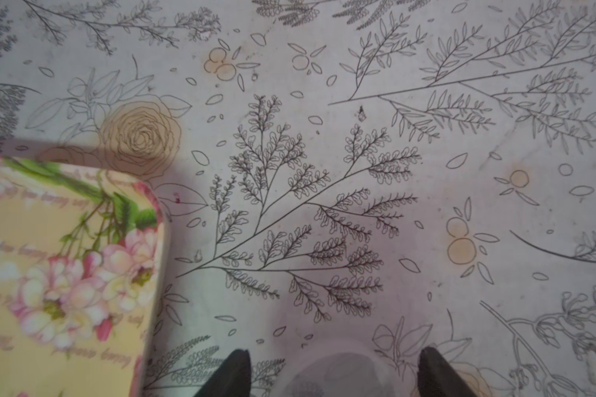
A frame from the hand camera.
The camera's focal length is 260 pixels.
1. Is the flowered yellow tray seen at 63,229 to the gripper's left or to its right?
left
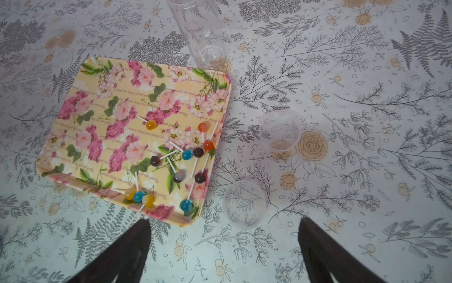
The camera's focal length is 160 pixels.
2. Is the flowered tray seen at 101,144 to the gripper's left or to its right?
left
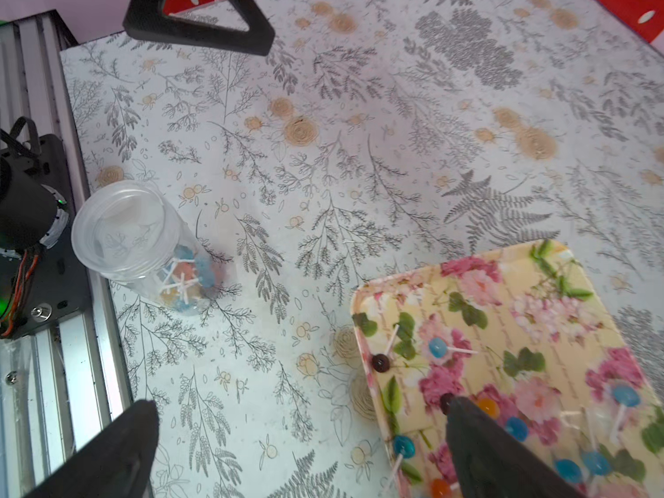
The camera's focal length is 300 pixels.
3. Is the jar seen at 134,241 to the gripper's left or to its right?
left
